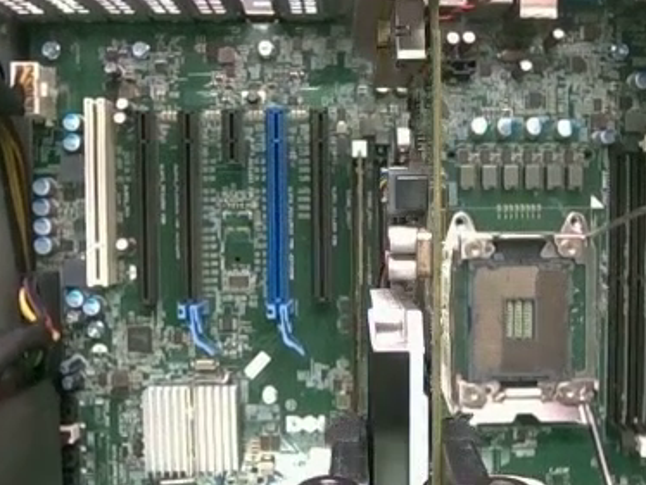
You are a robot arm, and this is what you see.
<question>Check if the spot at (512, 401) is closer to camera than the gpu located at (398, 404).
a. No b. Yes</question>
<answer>a. No</answer>
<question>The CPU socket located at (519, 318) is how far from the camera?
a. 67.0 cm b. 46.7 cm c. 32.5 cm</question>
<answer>c. 32.5 cm</answer>
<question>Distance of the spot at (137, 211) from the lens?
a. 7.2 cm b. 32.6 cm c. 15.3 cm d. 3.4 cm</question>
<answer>b. 32.6 cm</answer>
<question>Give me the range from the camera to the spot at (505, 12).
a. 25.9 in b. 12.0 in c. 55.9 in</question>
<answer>b. 12.0 in</answer>
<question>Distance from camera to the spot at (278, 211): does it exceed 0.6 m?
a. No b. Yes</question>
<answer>a. No</answer>
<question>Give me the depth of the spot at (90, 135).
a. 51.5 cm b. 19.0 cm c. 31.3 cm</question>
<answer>c. 31.3 cm</answer>
